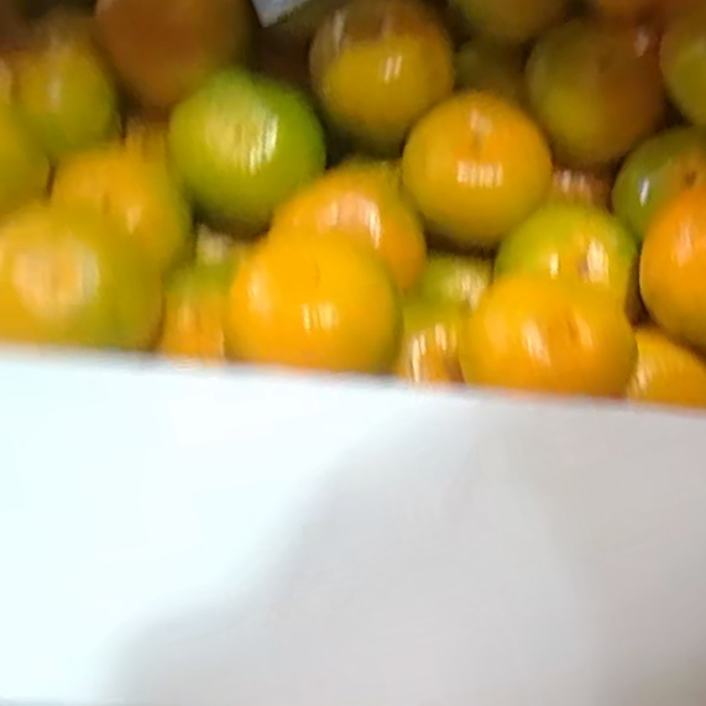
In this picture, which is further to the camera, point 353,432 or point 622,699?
point 353,432

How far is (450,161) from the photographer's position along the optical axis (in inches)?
16.07

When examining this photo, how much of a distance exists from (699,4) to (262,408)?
0.253 meters

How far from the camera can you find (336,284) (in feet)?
1.136

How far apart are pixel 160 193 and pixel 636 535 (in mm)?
250

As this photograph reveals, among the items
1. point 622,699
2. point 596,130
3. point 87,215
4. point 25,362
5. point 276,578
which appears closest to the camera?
point 622,699

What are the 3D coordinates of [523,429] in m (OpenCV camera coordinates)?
(0.057, 0.026, 0.305)

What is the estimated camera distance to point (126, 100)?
45.5 cm

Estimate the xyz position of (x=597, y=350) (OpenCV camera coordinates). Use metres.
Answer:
(0.090, -0.001, 0.335)

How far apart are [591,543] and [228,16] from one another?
29.3 cm

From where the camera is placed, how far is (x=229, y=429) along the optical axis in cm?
31.8

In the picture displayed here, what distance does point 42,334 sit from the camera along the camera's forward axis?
0.360 m

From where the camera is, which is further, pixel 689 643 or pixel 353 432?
pixel 353 432

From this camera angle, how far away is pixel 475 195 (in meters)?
0.406

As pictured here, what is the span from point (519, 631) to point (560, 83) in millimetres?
259

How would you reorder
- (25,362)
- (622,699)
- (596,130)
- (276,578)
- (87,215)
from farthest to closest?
1. (596,130)
2. (87,215)
3. (25,362)
4. (276,578)
5. (622,699)

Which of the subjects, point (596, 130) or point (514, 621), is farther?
point (596, 130)

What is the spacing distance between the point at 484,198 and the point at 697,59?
0.338 feet

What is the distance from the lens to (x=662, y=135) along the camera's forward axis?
0.408 m

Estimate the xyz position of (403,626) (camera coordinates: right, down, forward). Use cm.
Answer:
(1.5, 8.3, 27.4)

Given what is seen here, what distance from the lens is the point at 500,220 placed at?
1.360 feet

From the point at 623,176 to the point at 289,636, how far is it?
0.258m

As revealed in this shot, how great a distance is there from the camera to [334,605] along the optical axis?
0.921 feet
